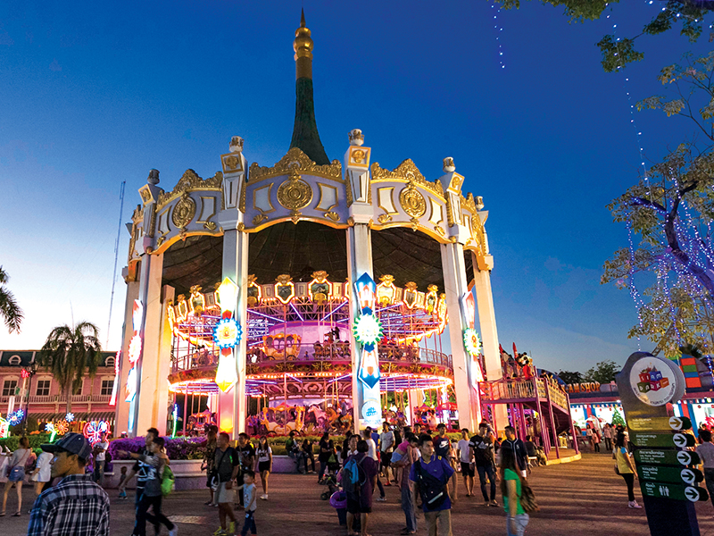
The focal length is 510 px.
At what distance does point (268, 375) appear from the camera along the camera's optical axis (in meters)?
27.3

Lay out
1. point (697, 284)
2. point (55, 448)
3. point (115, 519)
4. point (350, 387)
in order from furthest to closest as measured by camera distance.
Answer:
point (350, 387) > point (697, 284) > point (115, 519) > point (55, 448)

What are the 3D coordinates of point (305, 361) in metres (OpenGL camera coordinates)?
(-2.75, -4.89, -26.73)

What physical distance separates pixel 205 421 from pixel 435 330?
16.1 meters

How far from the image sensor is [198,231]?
2479 centimetres

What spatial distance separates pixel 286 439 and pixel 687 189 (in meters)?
17.7

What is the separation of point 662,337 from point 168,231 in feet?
72.4

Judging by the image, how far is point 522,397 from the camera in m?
22.4

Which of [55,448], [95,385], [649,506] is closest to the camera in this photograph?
[55,448]

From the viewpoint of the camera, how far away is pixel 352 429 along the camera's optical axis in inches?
862

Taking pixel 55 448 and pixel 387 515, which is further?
pixel 387 515

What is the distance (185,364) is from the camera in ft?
91.0

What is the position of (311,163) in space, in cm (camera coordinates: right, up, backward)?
(-236, 521, -2549)

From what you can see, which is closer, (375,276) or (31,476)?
(31,476)

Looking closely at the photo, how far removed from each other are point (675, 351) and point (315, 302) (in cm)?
1764

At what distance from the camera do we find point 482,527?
8.94m

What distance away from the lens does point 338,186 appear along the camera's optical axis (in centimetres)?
2534

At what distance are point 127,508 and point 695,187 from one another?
62.1 ft

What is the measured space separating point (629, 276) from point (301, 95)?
949 inches

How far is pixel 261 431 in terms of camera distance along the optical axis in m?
25.3

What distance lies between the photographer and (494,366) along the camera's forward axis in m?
27.1

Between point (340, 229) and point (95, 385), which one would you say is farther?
point (95, 385)

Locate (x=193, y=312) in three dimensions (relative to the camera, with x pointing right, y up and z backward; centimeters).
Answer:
(-900, -241, -2738)
